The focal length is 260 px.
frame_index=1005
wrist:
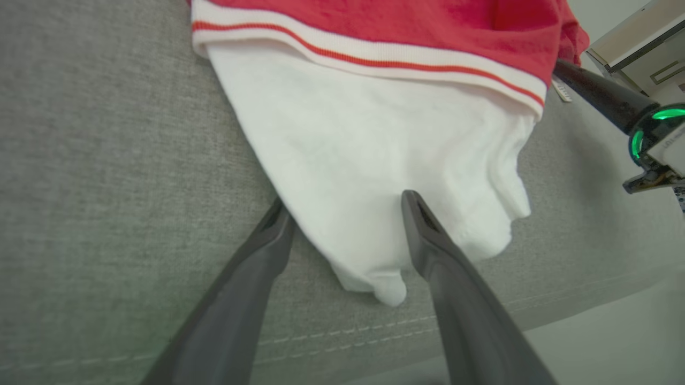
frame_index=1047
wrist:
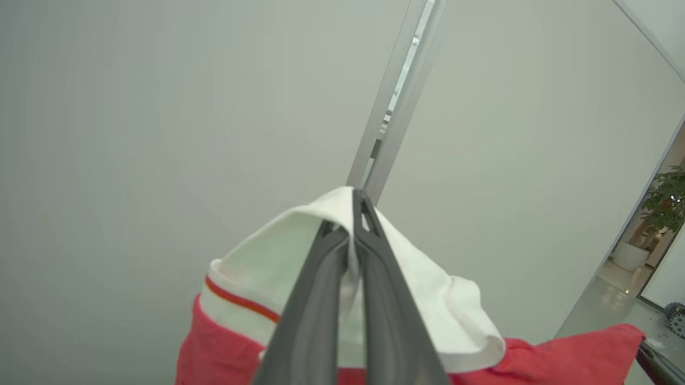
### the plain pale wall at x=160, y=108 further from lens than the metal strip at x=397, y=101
No.

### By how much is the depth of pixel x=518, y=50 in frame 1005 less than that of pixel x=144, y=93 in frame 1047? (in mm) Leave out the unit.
239

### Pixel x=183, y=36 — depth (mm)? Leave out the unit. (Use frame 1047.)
367

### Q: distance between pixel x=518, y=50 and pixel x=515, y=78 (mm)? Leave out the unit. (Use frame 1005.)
17

